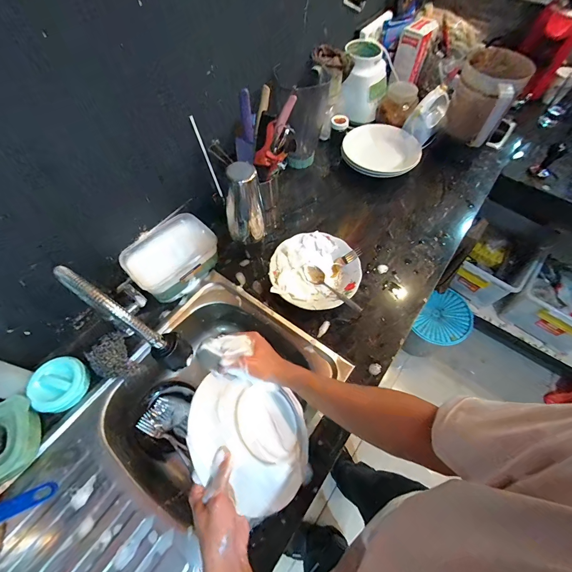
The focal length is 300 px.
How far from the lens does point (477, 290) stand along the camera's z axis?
4.396 feet

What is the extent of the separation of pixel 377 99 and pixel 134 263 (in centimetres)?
87.9

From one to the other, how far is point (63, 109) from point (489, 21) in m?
1.468

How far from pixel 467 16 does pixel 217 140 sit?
3.866 ft

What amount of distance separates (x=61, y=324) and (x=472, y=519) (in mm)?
754

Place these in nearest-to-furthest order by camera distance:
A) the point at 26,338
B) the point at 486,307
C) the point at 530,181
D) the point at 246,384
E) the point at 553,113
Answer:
the point at 246,384
the point at 26,338
the point at 530,181
the point at 553,113
the point at 486,307

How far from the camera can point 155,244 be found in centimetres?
70.1

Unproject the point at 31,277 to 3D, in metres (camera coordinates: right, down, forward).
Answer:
(-0.460, -0.015, 0.538)

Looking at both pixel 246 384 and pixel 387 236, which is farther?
pixel 387 236

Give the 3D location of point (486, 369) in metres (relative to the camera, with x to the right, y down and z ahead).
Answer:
(1.085, 0.449, 1.608)

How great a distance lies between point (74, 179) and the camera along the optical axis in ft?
1.665

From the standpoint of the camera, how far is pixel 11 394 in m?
0.568

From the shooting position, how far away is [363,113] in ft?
3.162

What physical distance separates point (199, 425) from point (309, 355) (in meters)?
0.278

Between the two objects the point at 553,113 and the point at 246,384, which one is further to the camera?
the point at 553,113

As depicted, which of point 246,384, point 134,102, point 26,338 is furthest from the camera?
point 26,338

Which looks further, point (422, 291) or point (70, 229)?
point (422, 291)

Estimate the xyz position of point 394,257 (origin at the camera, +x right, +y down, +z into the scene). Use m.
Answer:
(0.278, -0.073, 0.762)

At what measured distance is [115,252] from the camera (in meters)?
0.649

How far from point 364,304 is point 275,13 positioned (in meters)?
0.680

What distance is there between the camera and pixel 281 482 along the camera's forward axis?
0.425 metres

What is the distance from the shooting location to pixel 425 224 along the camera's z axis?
0.793 meters

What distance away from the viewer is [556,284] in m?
1.211
